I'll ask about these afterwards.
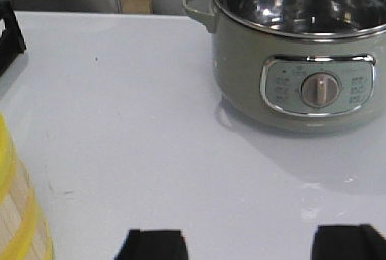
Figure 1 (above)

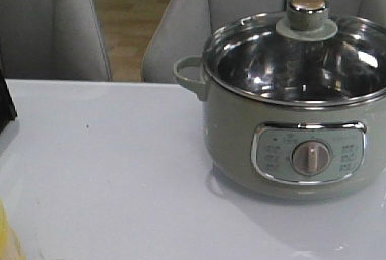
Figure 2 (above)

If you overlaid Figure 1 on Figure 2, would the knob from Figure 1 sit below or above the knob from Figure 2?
Above

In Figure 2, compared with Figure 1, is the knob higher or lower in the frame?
Lower

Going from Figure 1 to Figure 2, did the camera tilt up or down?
Up

